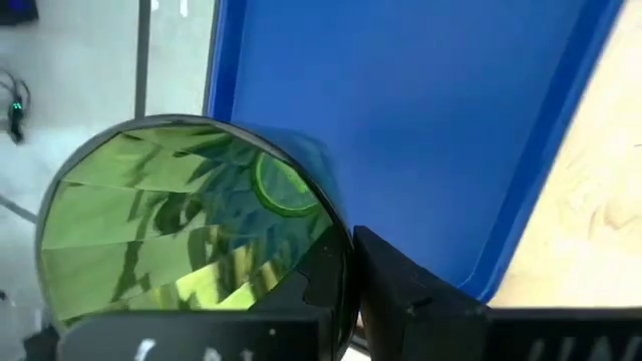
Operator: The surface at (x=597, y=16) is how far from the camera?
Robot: 9.9 inches
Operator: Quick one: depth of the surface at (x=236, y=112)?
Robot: 15.8 inches
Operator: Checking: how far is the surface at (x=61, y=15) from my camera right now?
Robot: 68.5 inches
